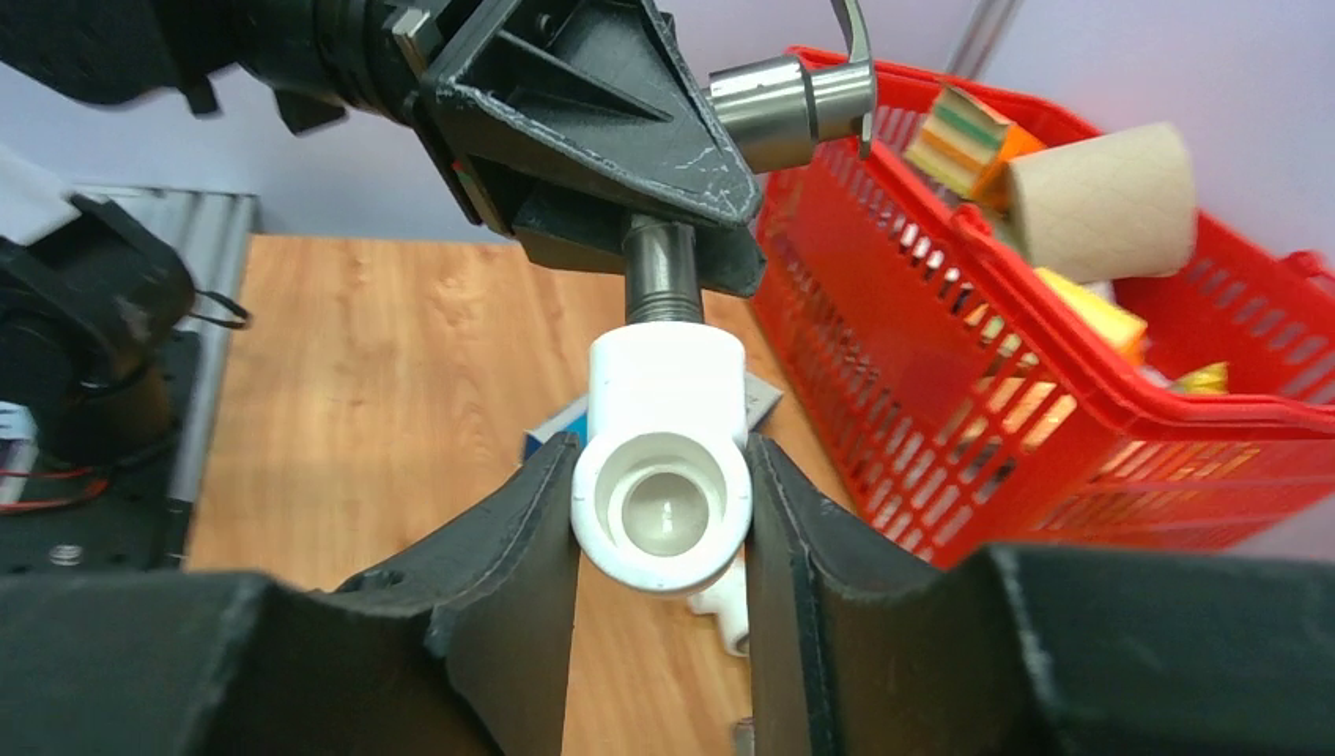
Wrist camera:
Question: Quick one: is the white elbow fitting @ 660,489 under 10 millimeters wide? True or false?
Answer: False

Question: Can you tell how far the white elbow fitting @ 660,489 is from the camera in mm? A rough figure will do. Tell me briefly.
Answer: It's 138 millimeters away.

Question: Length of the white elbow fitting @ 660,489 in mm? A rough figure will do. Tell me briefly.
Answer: I make the white elbow fitting @ 660,489 about 55 millimeters.

